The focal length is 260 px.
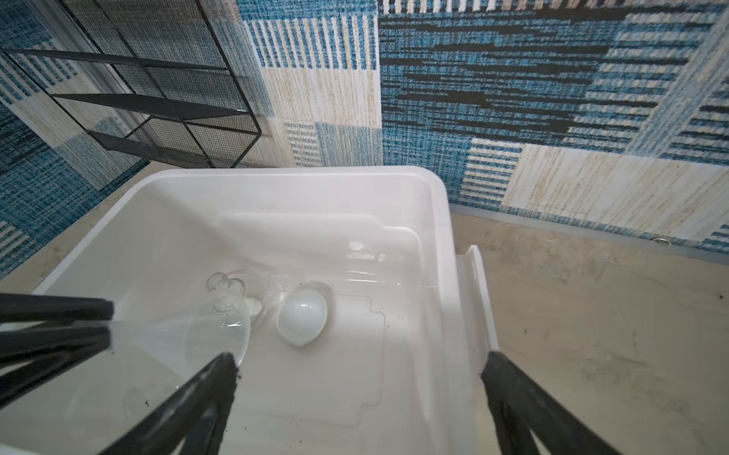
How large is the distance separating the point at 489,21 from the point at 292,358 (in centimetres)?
43.0

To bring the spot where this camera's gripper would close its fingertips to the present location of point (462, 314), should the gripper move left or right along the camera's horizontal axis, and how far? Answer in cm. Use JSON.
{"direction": "right", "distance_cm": 6.3}

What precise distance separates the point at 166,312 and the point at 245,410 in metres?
0.141

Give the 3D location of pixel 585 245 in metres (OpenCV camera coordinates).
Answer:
(0.321, 0.029, 0.365)

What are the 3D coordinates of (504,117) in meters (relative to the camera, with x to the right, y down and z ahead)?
(0.194, -0.135, 0.346)

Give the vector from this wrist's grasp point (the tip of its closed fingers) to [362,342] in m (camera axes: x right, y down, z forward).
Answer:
(0.003, 0.085, 0.221)

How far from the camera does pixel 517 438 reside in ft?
0.262

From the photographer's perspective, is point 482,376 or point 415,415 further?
point 415,415

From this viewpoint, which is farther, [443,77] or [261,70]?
[261,70]

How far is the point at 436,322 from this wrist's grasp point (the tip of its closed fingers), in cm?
9.3

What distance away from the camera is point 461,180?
1.426ft

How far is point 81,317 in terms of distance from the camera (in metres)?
0.115

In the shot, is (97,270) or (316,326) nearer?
(97,270)

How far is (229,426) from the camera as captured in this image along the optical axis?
27.8cm

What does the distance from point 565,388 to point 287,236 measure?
0.346 meters

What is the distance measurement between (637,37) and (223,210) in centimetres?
47.2

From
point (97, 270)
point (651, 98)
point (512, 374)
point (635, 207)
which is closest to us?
point (512, 374)

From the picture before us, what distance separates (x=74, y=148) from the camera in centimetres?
56.0

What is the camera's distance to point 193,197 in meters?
0.306

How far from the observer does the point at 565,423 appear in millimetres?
63

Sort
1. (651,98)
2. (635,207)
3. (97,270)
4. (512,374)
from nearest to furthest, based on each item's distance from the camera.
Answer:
(512,374), (97,270), (651,98), (635,207)

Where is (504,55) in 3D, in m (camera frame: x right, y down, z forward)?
(0.169, -0.185, 0.301)

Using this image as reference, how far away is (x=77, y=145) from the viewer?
56.2 cm

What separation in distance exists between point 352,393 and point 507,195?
14.20 inches

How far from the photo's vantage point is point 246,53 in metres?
0.422

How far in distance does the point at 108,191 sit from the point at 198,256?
1.665 feet

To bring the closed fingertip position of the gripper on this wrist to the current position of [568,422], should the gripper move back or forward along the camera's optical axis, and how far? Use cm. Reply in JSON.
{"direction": "back", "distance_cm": 3.1}
